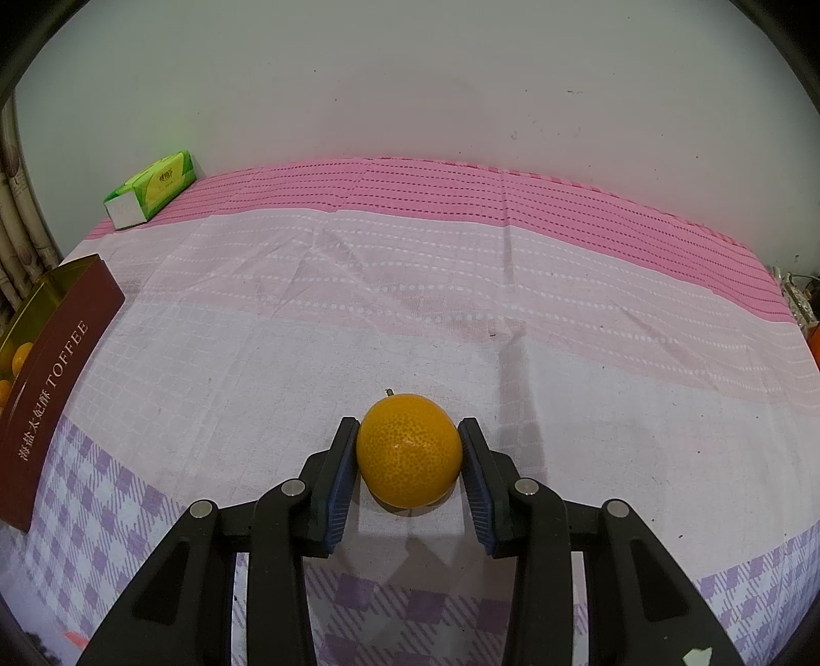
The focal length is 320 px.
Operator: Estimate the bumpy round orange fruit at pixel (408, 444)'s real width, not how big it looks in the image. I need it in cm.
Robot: 3.4cm
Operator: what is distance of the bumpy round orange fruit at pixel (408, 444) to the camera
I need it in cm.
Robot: 9.2cm
